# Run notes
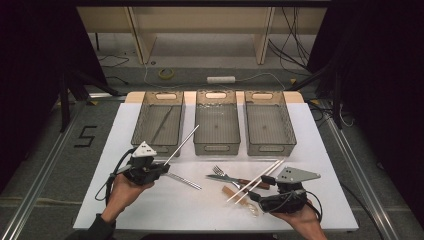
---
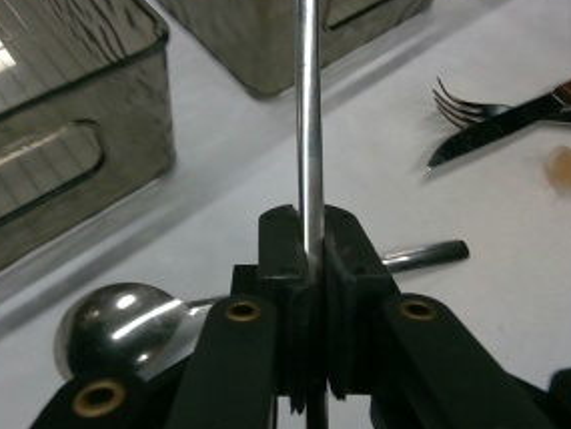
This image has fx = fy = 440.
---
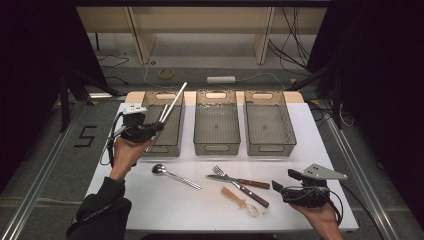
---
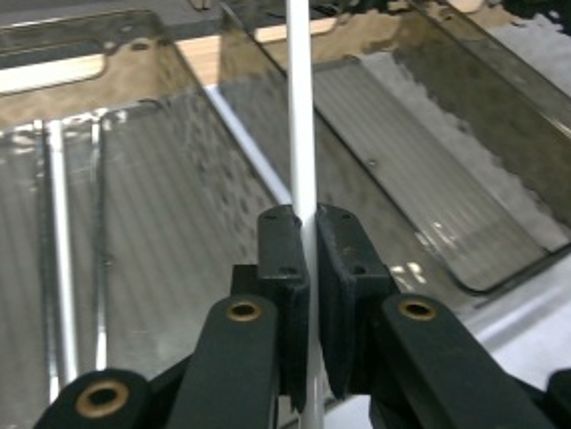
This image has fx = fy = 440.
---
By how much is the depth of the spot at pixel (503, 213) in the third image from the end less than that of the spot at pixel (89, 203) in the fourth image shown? 5.1 cm.
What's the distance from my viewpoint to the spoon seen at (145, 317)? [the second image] 16.2 cm.
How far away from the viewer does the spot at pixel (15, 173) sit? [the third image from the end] 19.0 cm.
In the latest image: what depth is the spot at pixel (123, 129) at 31.3 cm.
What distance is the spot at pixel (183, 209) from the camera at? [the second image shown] 19.7 cm.
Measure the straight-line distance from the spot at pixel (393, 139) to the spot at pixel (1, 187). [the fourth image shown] 29.0 cm.
